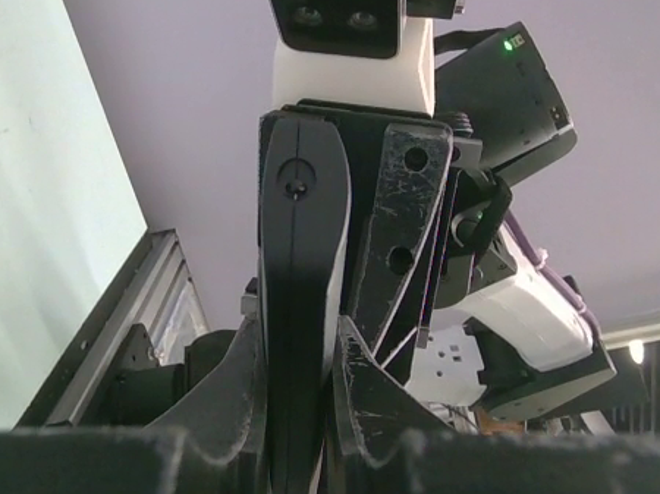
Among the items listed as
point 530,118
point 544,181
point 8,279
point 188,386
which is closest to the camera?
point 530,118

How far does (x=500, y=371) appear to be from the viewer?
0.50m

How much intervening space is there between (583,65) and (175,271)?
0.57 m

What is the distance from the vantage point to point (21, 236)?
1.425ft

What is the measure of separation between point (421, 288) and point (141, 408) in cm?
36.1

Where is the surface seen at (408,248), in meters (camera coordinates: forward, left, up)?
(0.189, -0.026, 0.000)

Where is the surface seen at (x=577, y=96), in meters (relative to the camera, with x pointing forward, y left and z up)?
(0.697, -0.298, 0.183)

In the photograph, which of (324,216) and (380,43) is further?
(380,43)

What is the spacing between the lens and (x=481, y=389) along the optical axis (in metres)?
0.50

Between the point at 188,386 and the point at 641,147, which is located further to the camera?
the point at 641,147

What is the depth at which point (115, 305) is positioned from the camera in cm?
59.0

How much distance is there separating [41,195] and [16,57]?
12.0 cm

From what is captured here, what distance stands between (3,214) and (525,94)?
14.65 inches

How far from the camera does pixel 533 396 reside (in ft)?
1.60

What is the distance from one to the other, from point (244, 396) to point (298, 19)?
13.5cm

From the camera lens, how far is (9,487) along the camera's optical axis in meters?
0.04

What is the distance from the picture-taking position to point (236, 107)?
2.334ft

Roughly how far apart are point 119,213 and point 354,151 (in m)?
0.50

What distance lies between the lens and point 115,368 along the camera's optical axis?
52.4 cm

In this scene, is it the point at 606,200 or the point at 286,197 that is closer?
the point at 286,197

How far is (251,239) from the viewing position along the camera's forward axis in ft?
2.61

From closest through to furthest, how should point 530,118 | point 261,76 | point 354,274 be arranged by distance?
point 354,274 < point 530,118 < point 261,76

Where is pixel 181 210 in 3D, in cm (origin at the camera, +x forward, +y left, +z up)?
(77.3, 20.3, 5.0)
